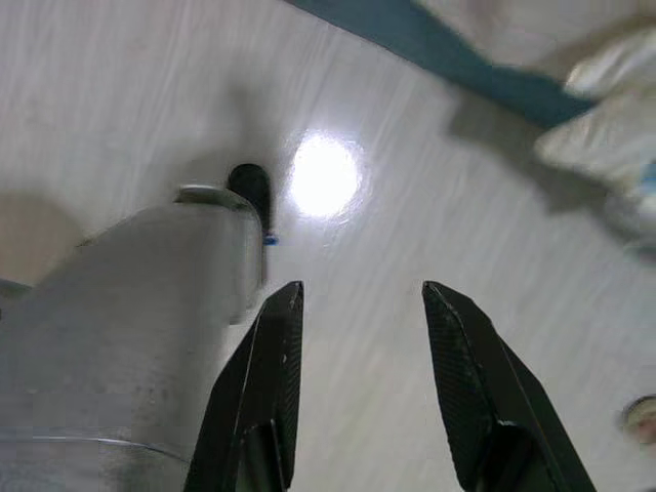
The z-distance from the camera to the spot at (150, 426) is 0.10 metres.
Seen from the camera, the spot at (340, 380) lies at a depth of 0.69 metres.
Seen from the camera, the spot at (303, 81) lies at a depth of 0.58 metres.
